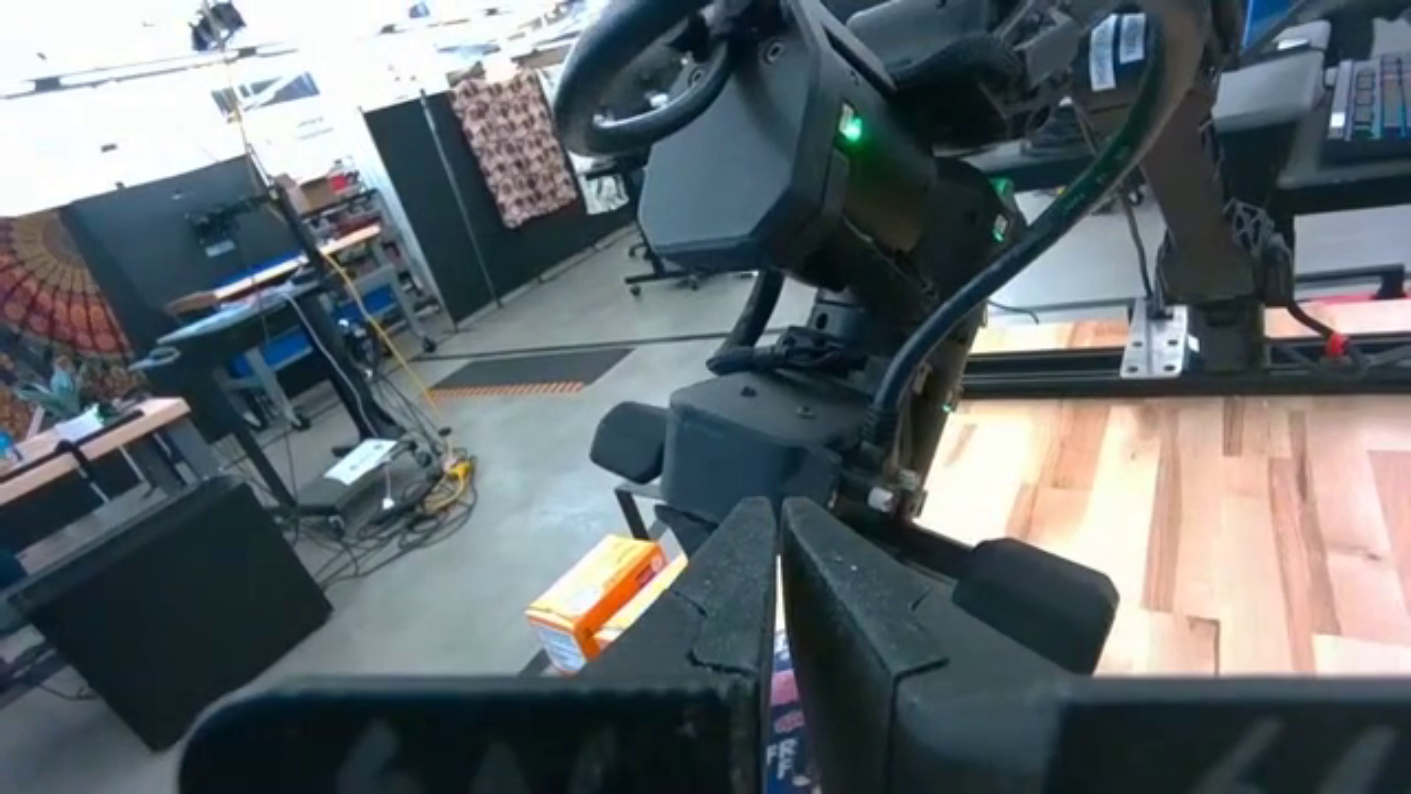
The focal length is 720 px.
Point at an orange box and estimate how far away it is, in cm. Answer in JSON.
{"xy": [625, 561], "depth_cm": 40.5}
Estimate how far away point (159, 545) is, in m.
2.048
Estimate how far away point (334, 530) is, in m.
2.978
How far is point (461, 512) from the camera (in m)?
2.859
